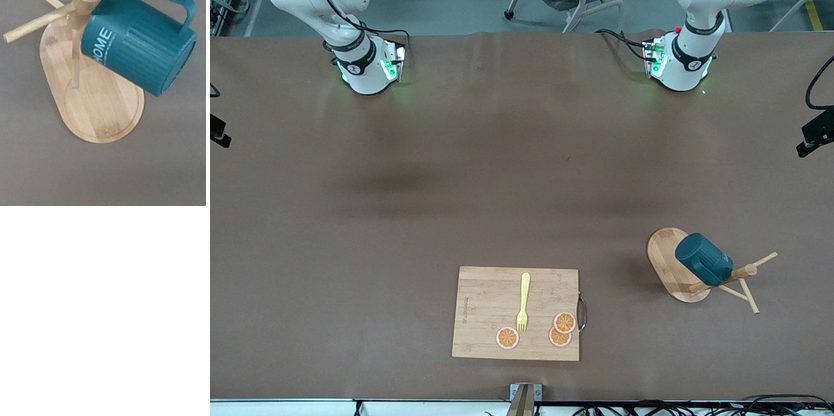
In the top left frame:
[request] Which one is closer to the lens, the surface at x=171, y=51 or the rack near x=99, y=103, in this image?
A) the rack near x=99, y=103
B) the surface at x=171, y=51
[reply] B) the surface at x=171, y=51
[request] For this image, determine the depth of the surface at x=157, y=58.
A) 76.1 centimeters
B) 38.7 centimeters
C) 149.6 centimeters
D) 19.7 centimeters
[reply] B) 38.7 centimeters
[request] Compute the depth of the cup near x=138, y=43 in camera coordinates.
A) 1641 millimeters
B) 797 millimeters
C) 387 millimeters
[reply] C) 387 millimeters
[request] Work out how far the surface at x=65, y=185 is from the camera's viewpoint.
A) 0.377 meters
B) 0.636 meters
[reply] B) 0.636 meters
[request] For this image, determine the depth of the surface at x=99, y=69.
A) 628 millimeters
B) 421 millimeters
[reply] A) 628 millimeters
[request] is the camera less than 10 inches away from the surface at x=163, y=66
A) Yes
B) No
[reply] B) No
